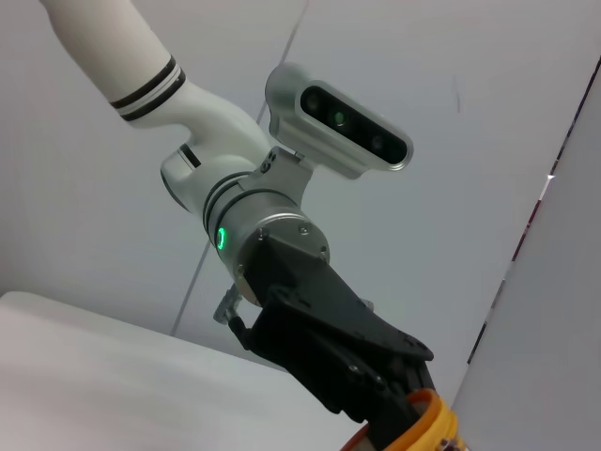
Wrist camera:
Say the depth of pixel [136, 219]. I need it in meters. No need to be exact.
about 0.71 meters
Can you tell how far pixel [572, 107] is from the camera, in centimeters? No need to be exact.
about 80 centimeters
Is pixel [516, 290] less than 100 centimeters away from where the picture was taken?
yes
